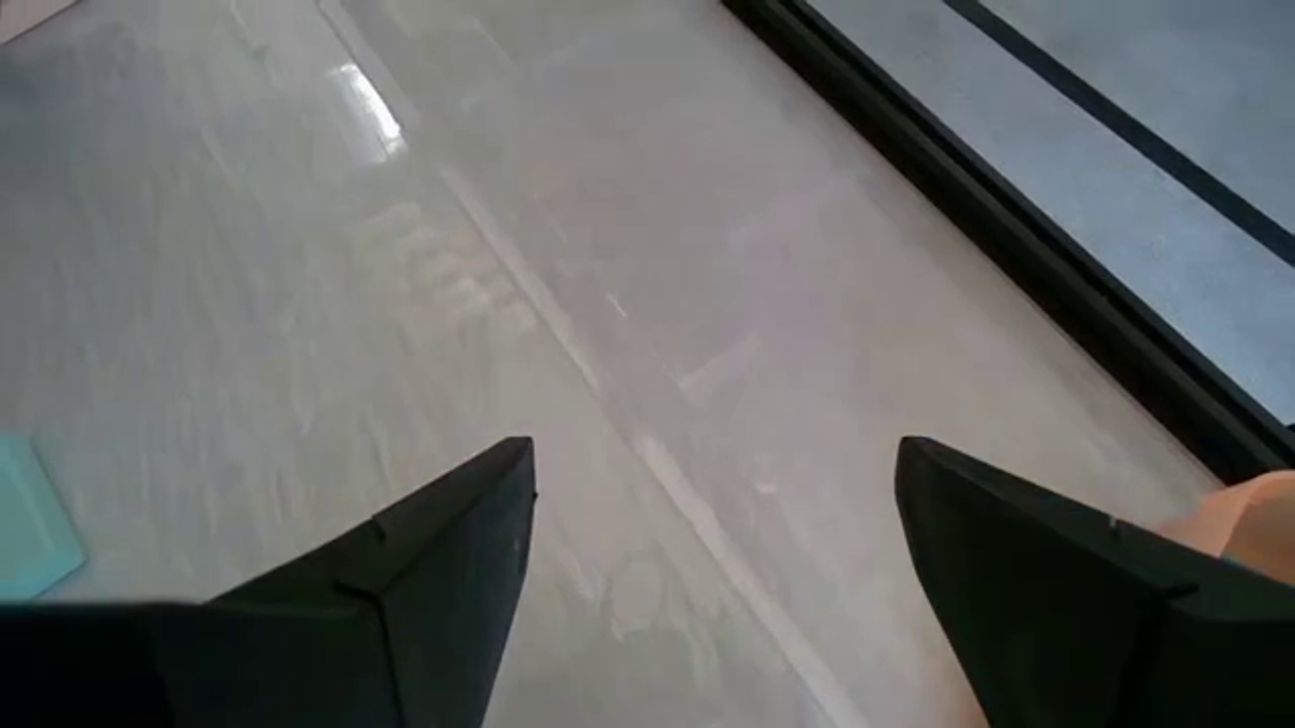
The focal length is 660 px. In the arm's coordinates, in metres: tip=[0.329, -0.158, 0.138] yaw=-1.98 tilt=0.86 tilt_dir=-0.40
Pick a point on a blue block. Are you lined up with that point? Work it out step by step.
Blue block: pixel (43, 555)
Spot straight below the gripper: (680, 607)
Offset right in the image ≈ -0.225 m
Offset up in the image ≈ 0.014 m
Image right, in the arm's axes = (cos(yaw), sin(yaw)) = (cos(-1.98), sin(-1.98)) = (-0.398, -0.917)
Image up, in the arm's axes = (-sin(yaw), cos(yaw)) = (0.917, -0.398)
Move = offset right × image right + offset up × image up = -0.225 × (-0.398, -0.917) + 0.014 × (0.917, -0.398) = (0.102, 0.201) m
Goal = tip + move = (0.329, -0.158) + (0.102, 0.201) = (0.431, 0.043) m
Length of the move = √(0.102² + 0.201²) = 0.225 m
Lined up (within 0.02 m)? 0.225 ≥ 0.02, so no
